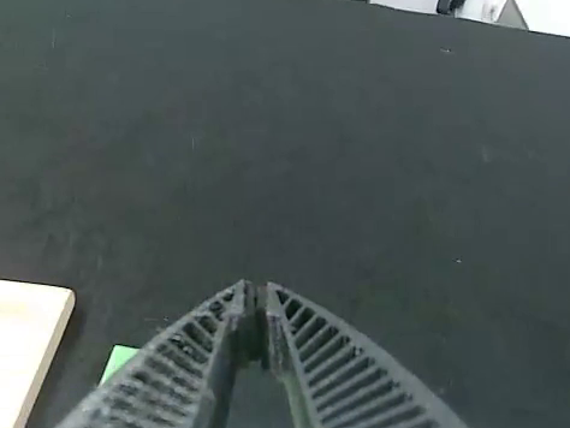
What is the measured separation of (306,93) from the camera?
32.7cm

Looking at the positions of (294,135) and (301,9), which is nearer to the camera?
(294,135)

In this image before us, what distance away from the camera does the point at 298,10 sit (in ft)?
1.303

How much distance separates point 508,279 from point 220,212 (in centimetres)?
13.4

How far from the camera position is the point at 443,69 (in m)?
0.369

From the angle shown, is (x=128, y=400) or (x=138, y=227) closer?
(x=128, y=400)

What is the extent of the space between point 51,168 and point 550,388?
0.236 meters

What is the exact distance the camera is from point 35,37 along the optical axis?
332 millimetres

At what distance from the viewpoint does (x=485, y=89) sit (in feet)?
1.175

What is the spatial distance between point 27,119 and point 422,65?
0.811ft

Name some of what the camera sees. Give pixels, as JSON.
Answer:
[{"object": "green square", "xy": [120, 363]}]

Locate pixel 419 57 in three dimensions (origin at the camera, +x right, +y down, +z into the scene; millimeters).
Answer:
(93, -109, 377)

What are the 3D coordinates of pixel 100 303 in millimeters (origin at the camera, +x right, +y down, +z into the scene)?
(-73, 35, 217)

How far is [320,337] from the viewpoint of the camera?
0.350 feet

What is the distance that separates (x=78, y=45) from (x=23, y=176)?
0.378ft

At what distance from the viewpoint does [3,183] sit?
0.250 metres

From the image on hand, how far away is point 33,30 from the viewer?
13.29 inches

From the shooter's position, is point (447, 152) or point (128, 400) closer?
point (128, 400)
